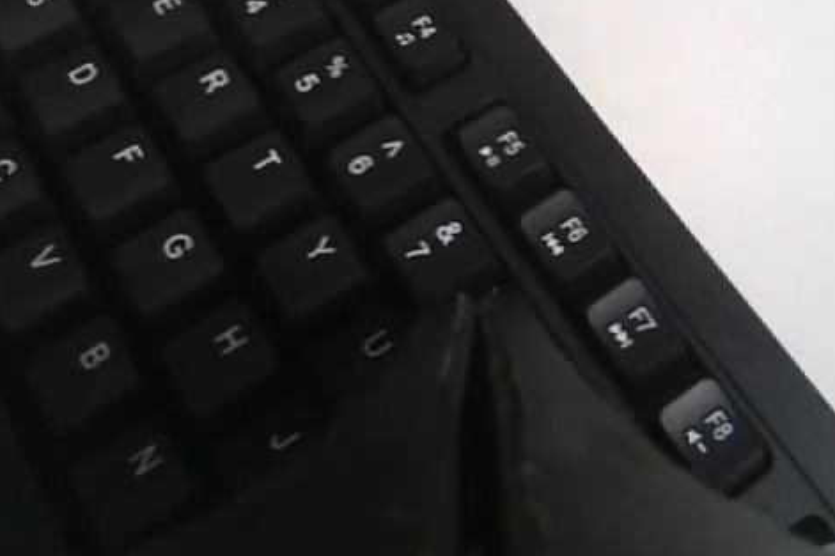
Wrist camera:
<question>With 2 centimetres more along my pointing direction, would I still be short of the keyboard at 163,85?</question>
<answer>Yes</answer>
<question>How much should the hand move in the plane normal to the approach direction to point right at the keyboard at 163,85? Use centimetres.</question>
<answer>5.4 centimetres to the left, 3.1 centimetres up</answer>
